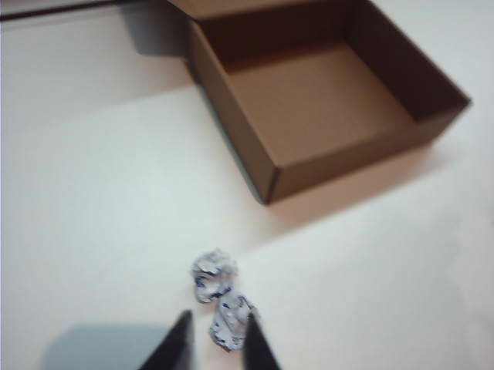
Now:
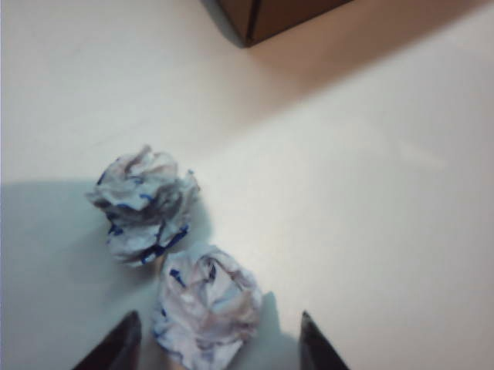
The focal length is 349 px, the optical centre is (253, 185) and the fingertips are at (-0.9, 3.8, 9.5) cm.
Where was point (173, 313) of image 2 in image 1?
[221, 324]
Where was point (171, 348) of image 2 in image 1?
[220, 338]
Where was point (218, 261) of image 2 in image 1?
[244, 299]
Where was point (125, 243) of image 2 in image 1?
[204, 289]
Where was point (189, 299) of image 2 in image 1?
[231, 315]
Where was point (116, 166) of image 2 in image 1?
[203, 255]
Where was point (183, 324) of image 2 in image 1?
[226, 329]
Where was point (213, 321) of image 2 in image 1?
[239, 327]
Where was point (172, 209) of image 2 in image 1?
[227, 276]
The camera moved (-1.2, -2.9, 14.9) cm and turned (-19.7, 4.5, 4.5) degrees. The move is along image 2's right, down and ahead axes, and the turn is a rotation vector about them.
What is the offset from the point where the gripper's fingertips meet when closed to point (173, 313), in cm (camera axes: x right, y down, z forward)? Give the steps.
Same point in image 1: (221, 324)
Lens distortion: small
With the camera's turn undone = (221, 324) rotated by (19.7, -4.5, -4.5) degrees = (202, 201)
Parallax in y = 201 - 313 = -112 px
Pixels from centre = 201 - 185 = 16 px
Depth = (focal length * move down - pixels from centre * move ahead) / parallax = (349 * (-2.9) - 16 * 14.9) / (-112) = (-1012.1 - 238.4) / (-112) = -1250.5 / (-112) = 11.2 cm
Right of the camera = (x - centre x) * depth / focal length = (173 - 253) * 11.2 / 349 = -2.6 cm
Down from the camera = (y - centre y) * depth / focal length = (313 - 185) * 11.2 / 349 = 4.1 cm
From the fingertips = (right, down, depth) - fingertips = (-2.6, 4.1, 11.2) - (-0.9, 3.8, 9.5) = (-1.7, 0.3, 1.7) cm
Would the fingertips close on that exact spot? maybe
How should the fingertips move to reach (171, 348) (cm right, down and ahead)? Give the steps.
Same point in image 1: (220, 338)
Lens distortion: small
With the camera's turn undone = (220, 338) rotated by (19.7, -4.5, -4.5) degrees = (203, 213)
Parallax in y = 213 - 348 = -135 px
Pixels from centre = 213 - 185 = 28 px
Depth = (focal length * move down - pixels from centre * move ahead) / parallax = (349 * (-2.9) - 28 * 14.9) / (-135) = (-1012.1 - 417.2) / (-135) = -1429.3 / (-135) = 10.6 cm
Right of the camera = (x - centre x) * depth / focal length = (171 - 253) * 10.6 / 349 = -2.5 cm
Down from the camera = (y - centre y) * depth / focal length = (348 - 185) * 10.6 / 349 = 5.0 cm
From the fingertips = (right, down, depth) - fingertips = (-2.5, 5.0, 10.6) - (-0.9, 3.8, 9.5) = (-1.6, 1.2, 1.1) cm
Would the fingertips close on that exact spot? maybe
